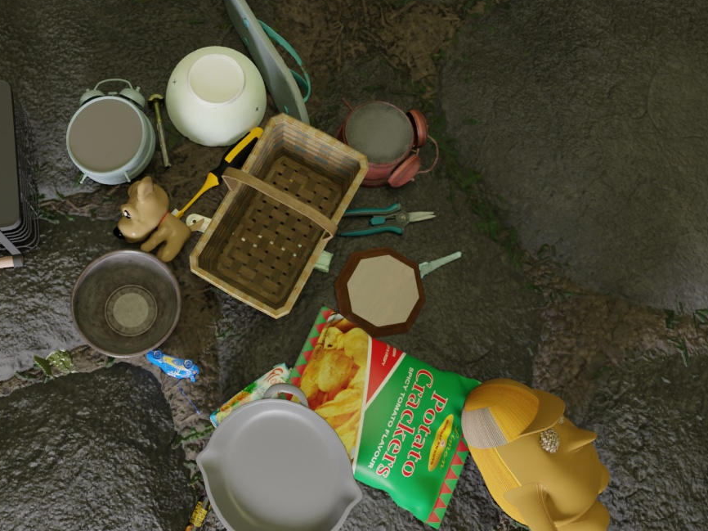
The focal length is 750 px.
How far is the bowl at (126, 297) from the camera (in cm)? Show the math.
Endpoints: (70, 303), (182, 303)
True size: about 15.1 cm
Size in pixels = 182 - 70 = 112 px
Distance = focal length * true size / size in pixels = 750 * 15.1 / 112 = 101.1 cm
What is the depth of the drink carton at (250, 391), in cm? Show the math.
Endpoints: (209, 419), (289, 368)
True size: about 12.6 cm
Size in pixels = sqrt((289 - 209)^2 + (419 - 368)^2) = 95 px
Distance = focal length * true size / size in pixels = 750 * 12.6 / 95 = 99.5 cm
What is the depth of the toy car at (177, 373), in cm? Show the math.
Endpoints: (147, 353), (201, 412)
True size: about 10.7 cm
Size in pixels = sqrt((201 - 147)^2 + (412 - 353)^2) = 80 px
Distance = focal length * true size / size in pixels = 750 * 10.7 / 80 = 100.3 cm
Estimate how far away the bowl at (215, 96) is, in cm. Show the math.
Endpoints: (164, 97), (267, 97)
True size: about 15.0 cm
Size in pixels = 267 - 164 = 103 px
Distance = focal length * true size / size in pixels = 750 * 15.0 / 103 = 109.2 cm
